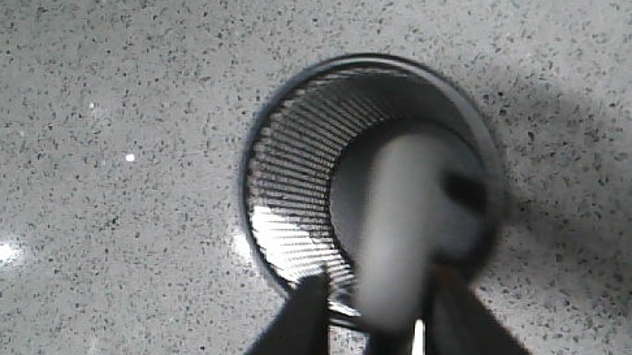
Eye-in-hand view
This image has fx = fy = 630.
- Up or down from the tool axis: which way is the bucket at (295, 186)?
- Move the gripper down.
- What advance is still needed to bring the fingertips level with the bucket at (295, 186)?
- About 141mm, forward only.
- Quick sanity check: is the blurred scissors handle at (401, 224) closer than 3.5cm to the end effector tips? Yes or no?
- Yes
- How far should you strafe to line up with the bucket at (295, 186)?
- Approximately 32mm to the left.
